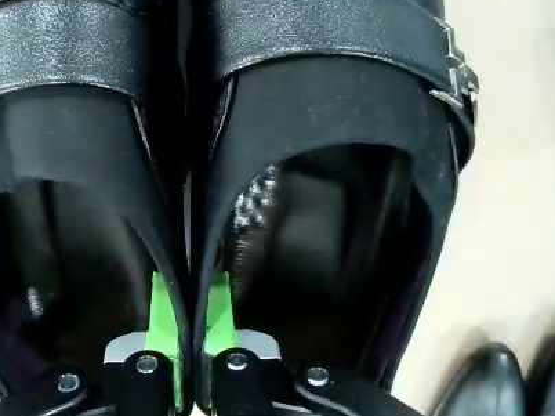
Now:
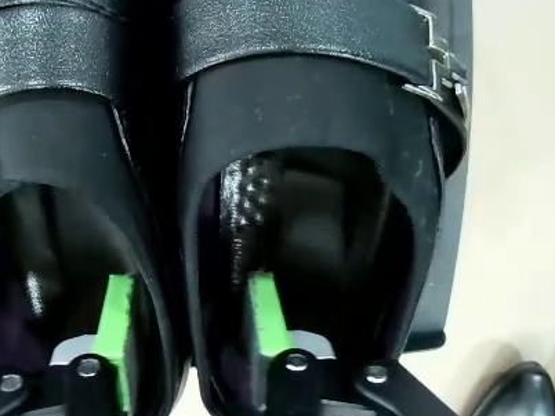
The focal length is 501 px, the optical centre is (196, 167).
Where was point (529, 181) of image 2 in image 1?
[490, 183]
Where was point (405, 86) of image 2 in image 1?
moved
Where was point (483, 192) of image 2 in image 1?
hidden
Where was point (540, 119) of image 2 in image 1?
[499, 129]
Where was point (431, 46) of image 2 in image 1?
moved
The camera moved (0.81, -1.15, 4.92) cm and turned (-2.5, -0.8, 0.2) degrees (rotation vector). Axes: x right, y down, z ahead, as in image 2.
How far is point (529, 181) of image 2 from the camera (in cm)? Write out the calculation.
Same point in image 1: (490, 183)
Lens distortion: too large to triangulate
Depth by eye ≈ 26.2 cm
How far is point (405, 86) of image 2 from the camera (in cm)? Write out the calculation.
Same point in image 1: it moved, so can't triangulate
Depth by eye ≈ 9.8 cm
